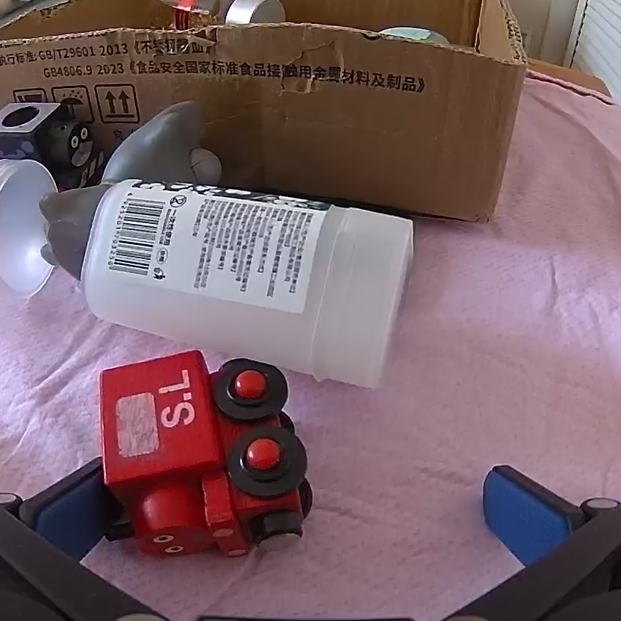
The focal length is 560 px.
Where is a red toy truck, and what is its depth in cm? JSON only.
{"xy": [205, 459], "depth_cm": 12.4}
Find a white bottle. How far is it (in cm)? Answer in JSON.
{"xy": [292, 284], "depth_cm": 12.9}
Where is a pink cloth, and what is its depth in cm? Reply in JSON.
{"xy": [566, 341], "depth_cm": 18.8}
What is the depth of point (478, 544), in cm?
13.8
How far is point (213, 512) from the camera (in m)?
0.120
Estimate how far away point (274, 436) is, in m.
0.130
